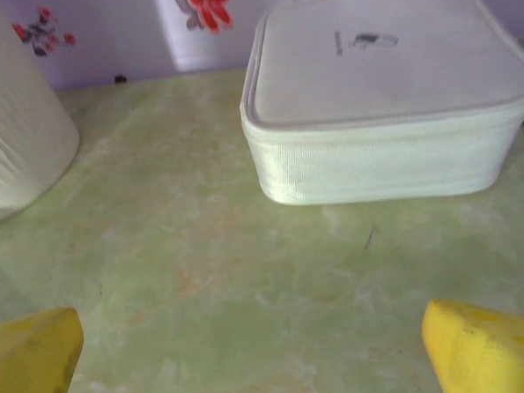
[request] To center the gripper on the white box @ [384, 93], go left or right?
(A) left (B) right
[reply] B
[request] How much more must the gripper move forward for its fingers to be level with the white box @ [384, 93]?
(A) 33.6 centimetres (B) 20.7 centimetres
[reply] B
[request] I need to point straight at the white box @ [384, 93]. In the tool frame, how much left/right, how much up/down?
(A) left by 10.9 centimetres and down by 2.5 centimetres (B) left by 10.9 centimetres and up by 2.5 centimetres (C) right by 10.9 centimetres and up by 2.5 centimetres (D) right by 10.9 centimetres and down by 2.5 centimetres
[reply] C
